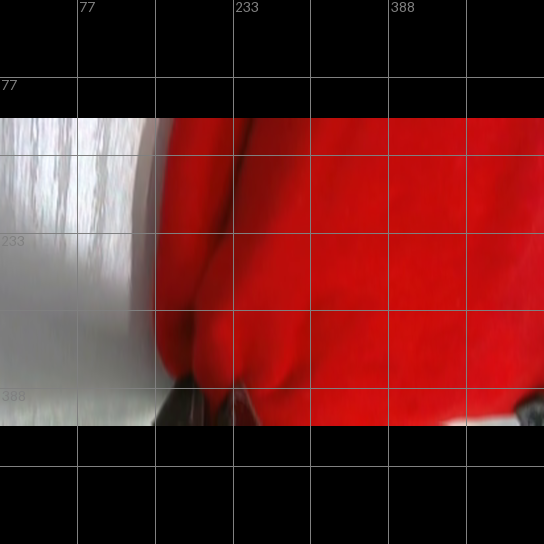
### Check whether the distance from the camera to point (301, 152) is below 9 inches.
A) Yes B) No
A)

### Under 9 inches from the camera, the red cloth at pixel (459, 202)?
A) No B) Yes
B)

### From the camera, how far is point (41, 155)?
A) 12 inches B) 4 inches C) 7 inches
B)

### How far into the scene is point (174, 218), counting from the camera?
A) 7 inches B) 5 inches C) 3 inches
B)

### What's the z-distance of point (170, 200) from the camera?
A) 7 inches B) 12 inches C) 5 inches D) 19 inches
C)

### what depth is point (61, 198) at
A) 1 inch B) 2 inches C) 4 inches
C)

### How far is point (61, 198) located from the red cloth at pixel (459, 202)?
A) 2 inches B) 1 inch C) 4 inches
C)

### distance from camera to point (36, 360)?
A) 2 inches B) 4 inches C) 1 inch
B)

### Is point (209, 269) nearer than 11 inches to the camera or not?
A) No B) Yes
B)

